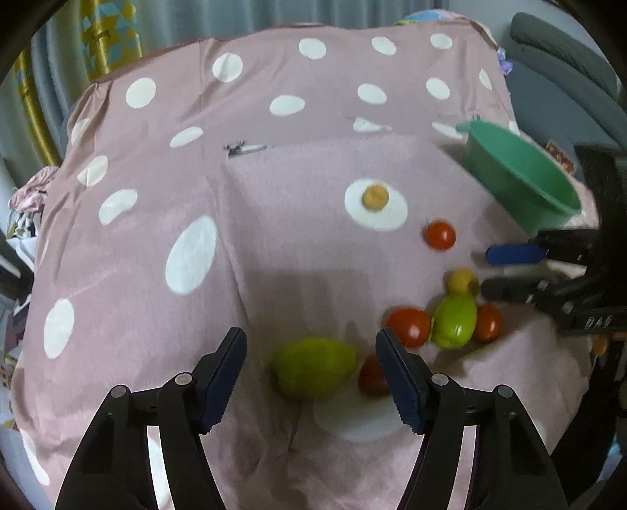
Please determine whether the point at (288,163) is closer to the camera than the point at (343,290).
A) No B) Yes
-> A
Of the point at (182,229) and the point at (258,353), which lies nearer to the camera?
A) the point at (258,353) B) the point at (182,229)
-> A
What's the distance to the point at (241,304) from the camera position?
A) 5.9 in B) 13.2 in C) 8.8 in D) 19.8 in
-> A
